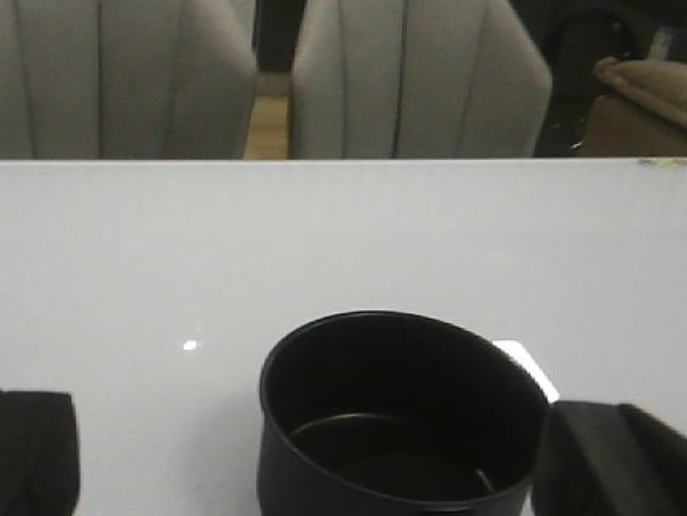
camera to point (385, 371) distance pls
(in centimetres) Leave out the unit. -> 52.5
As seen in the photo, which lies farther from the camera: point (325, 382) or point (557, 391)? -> point (557, 391)
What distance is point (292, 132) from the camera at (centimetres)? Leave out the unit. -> 129.6
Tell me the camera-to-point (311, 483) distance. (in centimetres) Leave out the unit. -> 39.4
